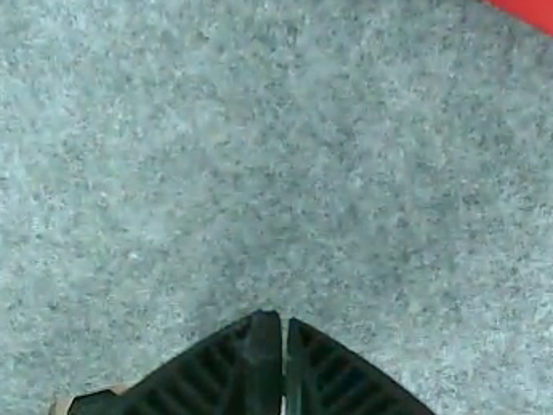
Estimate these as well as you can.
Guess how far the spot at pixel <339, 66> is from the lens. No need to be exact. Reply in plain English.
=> Depth: 19 centimeters.
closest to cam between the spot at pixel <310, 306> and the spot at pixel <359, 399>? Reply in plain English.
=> It looks like the spot at pixel <359, 399> is nearer.
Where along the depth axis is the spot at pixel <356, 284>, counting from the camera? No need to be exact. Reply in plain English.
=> 22 centimeters.
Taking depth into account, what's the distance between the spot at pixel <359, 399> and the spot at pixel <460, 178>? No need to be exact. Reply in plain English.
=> Roughly 11 centimeters.
